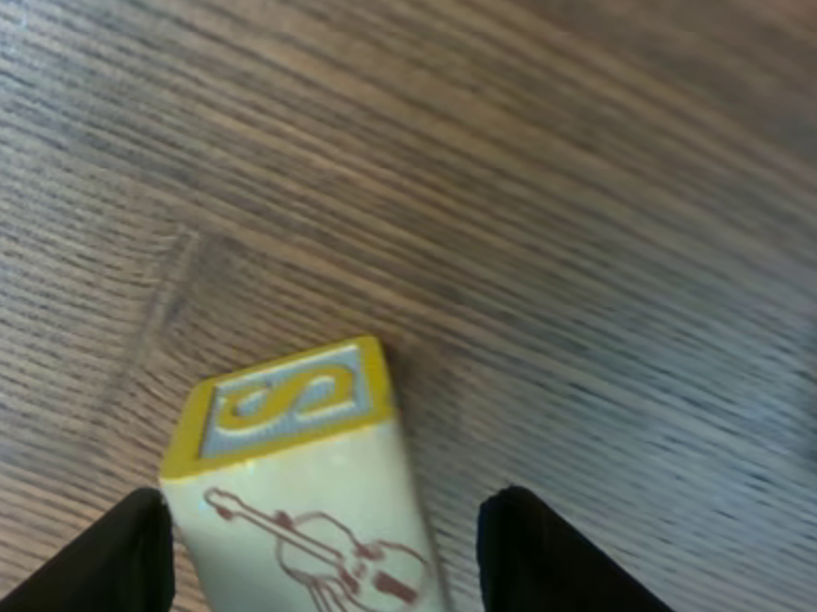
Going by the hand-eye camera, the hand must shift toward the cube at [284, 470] up.
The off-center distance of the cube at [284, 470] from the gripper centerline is 0.2 inches left.
